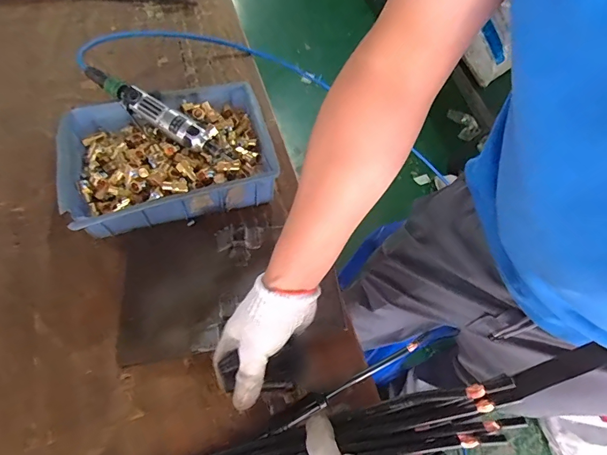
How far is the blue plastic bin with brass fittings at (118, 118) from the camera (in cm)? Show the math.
Endpoints: (56, 183), (270, 136)
Actual size: about 34.2 cm
Size in pixels = sqrt((270 - 56)^2 + (183 - 136)^2) = 219 px
Focal length: about 390 px
Depth = focal length * actual size / size in pixels = 390 * 34.2 / 219 = 60.9 cm
